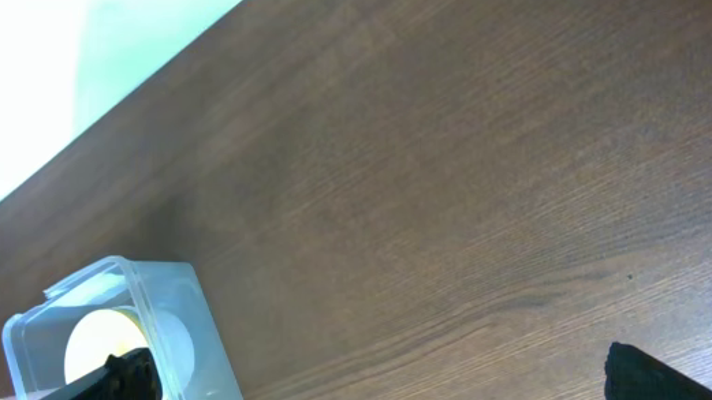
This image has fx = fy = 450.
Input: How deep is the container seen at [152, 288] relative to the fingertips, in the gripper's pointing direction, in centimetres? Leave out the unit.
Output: 27.3
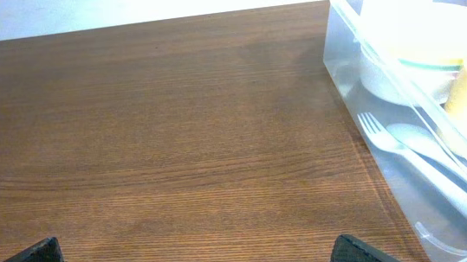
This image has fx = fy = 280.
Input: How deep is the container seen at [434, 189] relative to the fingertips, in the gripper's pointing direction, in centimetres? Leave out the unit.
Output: 8.9
